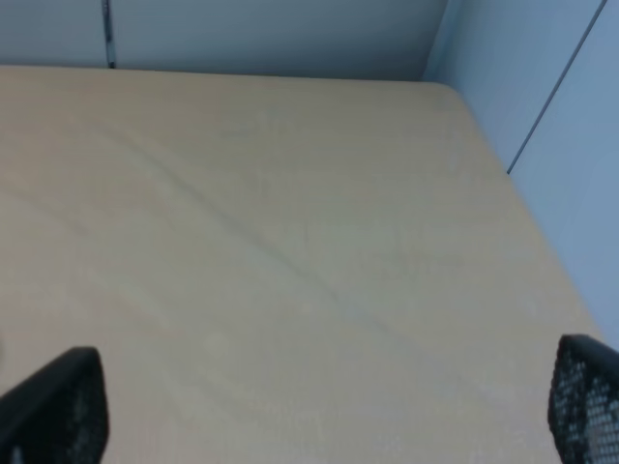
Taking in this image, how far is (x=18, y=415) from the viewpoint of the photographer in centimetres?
8.3

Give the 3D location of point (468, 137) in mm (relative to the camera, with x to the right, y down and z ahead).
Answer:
(179, -108, 674)

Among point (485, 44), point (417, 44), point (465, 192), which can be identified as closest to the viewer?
point (465, 192)

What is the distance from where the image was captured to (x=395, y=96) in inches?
27.87

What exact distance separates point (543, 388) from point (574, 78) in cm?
27.5

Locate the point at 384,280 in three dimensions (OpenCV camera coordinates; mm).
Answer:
(62, 41, 503)

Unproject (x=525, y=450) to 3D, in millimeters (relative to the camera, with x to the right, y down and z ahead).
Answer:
(150, 153, 417)

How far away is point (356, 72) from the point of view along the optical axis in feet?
2.575

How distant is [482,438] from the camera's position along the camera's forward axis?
16.45 inches

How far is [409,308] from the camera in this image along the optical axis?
48.6cm

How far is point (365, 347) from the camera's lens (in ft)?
1.485

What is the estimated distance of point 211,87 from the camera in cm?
65.5

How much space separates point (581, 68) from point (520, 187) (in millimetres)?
135

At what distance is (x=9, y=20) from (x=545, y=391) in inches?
24.06

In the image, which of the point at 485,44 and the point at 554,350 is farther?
the point at 485,44

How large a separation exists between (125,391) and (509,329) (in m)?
0.303

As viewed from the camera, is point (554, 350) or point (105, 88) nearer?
point (554, 350)

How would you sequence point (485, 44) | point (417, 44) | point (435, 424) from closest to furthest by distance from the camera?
1. point (435, 424)
2. point (485, 44)
3. point (417, 44)

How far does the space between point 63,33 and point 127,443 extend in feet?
1.488

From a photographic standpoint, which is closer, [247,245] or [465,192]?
[247,245]

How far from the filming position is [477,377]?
0.452 metres

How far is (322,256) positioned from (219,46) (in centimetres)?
32.5

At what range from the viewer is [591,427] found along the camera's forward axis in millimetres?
98
